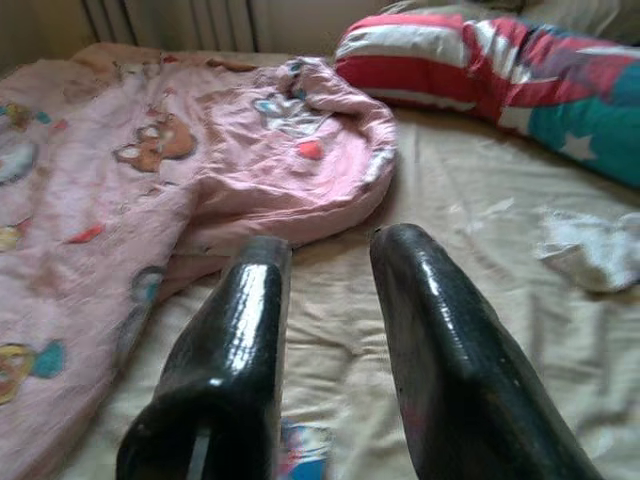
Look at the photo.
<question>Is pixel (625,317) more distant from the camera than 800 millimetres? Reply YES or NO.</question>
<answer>NO</answer>
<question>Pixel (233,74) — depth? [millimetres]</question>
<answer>1130 millimetres</answer>
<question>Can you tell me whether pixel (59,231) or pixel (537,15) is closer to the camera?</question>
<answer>Pixel (59,231)</answer>
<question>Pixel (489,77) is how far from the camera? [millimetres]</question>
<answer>829 millimetres</answer>
